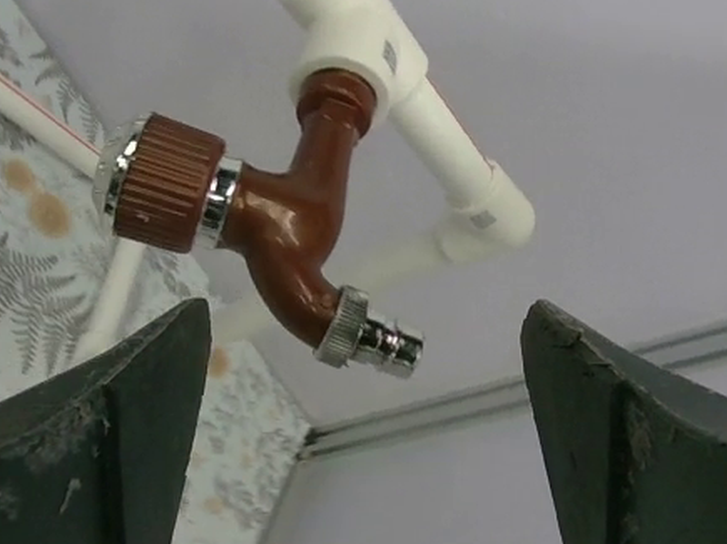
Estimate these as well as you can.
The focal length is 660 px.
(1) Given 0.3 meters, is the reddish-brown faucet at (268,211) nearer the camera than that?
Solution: Yes
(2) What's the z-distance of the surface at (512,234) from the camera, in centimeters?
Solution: The surface at (512,234) lies at roughly 33.1 centimeters from the camera.
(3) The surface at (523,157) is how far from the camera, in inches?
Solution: The surface at (523,157) is at a depth of 22.5 inches.
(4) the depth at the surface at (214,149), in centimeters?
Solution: Measured from the camera, the surface at (214,149) is 18.8 centimeters away.
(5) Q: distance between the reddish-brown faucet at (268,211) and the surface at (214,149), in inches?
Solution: Measured in 3D, the distance from the reddish-brown faucet at (268,211) to the surface at (214,149) is 0.9 inches.
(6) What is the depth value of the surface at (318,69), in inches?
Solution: Along the camera's viewing axis, the surface at (318,69) is 8.9 inches out.
